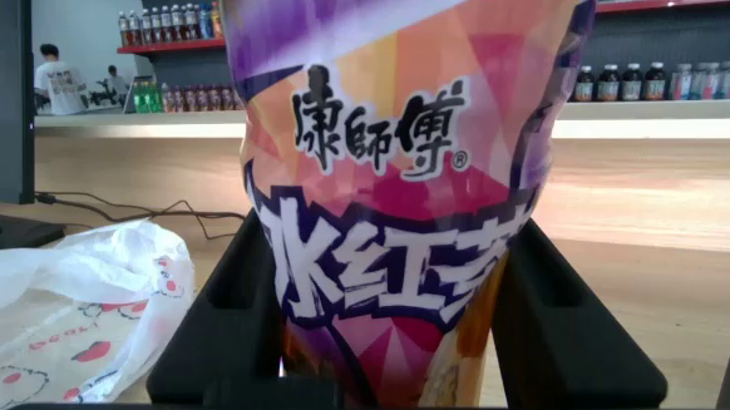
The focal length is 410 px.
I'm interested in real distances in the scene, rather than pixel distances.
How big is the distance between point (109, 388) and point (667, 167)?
1.968 ft

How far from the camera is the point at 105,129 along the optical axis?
605 millimetres

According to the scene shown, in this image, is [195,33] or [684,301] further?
[195,33]

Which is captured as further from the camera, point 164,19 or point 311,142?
point 164,19

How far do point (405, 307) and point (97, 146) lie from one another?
33.50 inches

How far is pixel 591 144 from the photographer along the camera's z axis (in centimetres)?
50.7

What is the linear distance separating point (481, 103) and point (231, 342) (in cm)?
5.7

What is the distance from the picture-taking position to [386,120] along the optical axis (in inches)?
2.39

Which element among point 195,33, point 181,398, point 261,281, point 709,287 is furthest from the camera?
point 195,33

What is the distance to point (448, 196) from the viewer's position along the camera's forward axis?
0.07 metres

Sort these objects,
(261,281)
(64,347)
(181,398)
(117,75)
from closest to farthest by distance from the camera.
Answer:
(181,398), (261,281), (64,347), (117,75)

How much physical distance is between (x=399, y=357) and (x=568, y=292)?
37 mm

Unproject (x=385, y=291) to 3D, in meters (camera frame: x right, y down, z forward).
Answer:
(0.004, 0.015, 0.074)

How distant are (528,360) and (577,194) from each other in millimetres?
514

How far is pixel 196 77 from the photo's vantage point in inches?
90.71

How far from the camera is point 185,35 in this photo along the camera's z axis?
2.06 metres

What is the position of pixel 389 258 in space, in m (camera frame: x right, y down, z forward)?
(0.004, 0.009, 0.071)

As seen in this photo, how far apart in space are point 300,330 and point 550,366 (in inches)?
1.81

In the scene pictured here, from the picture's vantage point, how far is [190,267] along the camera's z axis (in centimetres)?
45.6

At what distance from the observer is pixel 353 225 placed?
0.07 meters

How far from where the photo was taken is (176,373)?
65 millimetres

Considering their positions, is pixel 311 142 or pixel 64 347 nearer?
pixel 311 142

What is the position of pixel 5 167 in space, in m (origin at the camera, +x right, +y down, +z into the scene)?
(-0.437, -0.046, 0.486)
